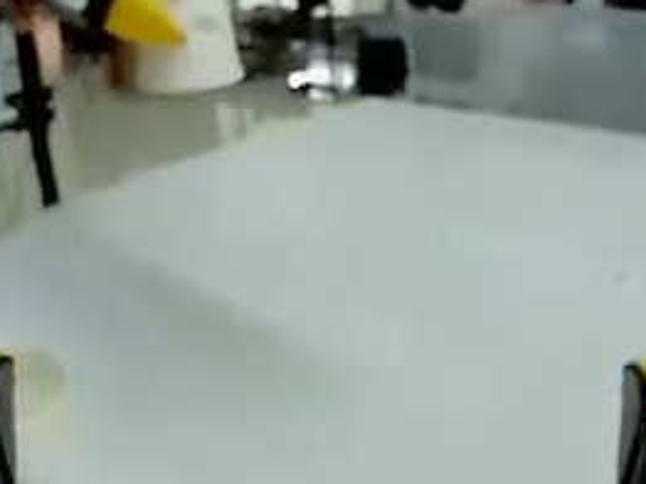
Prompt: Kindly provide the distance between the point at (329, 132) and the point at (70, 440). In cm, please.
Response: Approximately 86.5cm.

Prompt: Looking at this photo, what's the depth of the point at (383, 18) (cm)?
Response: Approximately 510.3cm.

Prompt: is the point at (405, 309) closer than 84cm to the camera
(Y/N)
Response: Y.

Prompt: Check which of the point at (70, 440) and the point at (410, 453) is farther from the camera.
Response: the point at (410, 453)

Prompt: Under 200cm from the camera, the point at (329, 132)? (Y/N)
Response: Y.

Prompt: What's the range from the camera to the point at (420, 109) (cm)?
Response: Roughly 117.9cm from the viewpoint.

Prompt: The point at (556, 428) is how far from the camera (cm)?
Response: It's about 32.9cm away.

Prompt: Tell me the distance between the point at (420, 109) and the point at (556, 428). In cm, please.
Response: I get 96.1cm.

